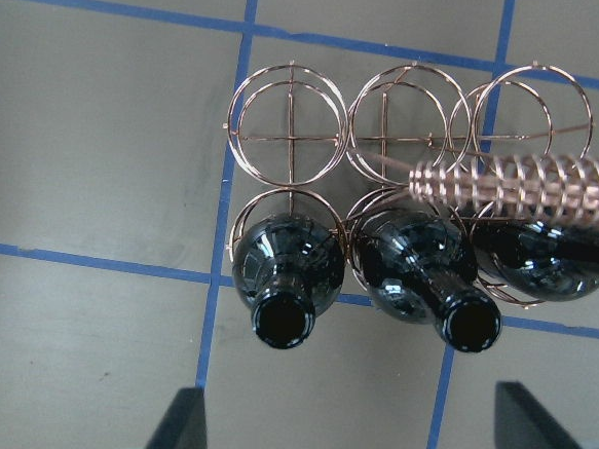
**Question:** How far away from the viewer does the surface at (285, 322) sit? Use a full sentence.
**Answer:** The estimated depth of the surface at (285, 322) from the camera is 204 mm.

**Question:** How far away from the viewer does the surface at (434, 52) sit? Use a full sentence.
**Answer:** The estimated depth of the surface at (434, 52) from the camera is 434 mm.

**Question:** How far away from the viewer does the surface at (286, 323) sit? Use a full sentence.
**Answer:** The estimated depth of the surface at (286, 323) from the camera is 204 mm.

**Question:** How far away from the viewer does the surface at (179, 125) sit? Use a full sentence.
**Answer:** The estimated depth of the surface at (179, 125) from the camera is 447 mm.

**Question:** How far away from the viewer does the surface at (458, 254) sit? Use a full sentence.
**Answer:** The estimated depth of the surface at (458, 254) from the camera is 278 mm.

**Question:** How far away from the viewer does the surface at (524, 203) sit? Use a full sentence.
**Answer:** The estimated depth of the surface at (524, 203) from the camera is 139 mm.

